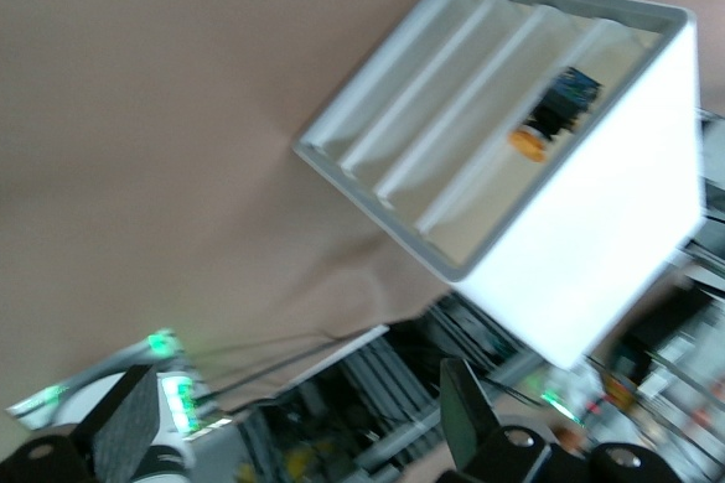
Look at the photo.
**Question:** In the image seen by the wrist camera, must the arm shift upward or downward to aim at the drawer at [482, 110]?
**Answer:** Up.

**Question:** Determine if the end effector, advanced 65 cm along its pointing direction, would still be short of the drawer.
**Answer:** No.

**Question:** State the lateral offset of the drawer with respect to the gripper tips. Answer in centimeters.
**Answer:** Right by 16.0 cm.

